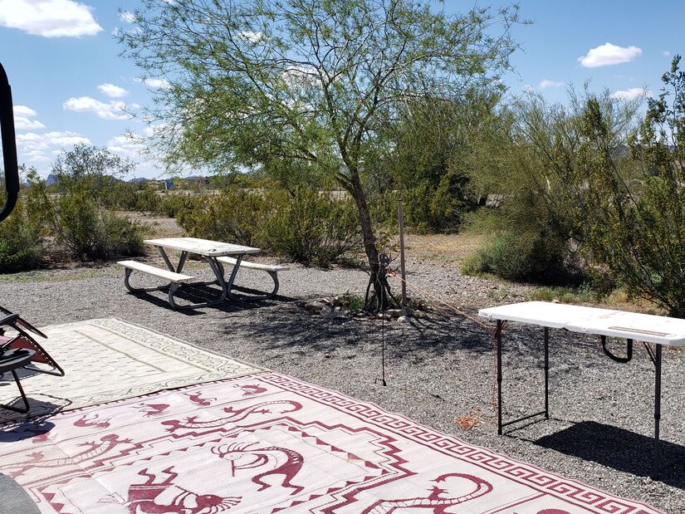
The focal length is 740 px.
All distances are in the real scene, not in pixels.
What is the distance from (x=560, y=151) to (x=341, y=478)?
762cm

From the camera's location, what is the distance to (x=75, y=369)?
6.75 meters

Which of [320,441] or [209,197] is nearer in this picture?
[320,441]

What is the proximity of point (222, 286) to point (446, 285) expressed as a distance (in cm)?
396

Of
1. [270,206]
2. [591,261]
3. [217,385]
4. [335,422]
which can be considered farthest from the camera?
[270,206]

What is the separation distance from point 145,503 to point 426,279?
9.76 m

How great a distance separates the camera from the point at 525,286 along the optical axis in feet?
42.5

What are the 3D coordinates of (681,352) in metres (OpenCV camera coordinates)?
(3.30, 0.93, 7.13)

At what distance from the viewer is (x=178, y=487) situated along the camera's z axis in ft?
13.2

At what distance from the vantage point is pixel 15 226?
14.9 m

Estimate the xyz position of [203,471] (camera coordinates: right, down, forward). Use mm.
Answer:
(-796, 1223, 4235)

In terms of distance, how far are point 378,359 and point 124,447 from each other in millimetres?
2999

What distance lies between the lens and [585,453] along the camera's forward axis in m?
4.46

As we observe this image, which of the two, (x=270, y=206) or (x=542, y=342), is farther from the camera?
(x=270, y=206)

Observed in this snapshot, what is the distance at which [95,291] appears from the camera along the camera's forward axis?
465 inches

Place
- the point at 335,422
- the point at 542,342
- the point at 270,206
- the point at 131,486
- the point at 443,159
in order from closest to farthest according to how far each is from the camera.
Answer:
1. the point at 131,486
2. the point at 335,422
3. the point at 542,342
4. the point at 270,206
5. the point at 443,159

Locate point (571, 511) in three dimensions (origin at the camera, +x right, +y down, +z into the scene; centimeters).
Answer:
(111, 123, 355)

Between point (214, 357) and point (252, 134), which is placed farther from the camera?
point (252, 134)

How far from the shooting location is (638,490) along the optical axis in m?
3.88

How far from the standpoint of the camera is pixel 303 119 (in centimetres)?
885

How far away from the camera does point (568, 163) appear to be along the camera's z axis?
1070 cm

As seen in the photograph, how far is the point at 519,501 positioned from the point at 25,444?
10.1ft

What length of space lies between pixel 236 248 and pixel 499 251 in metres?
5.49
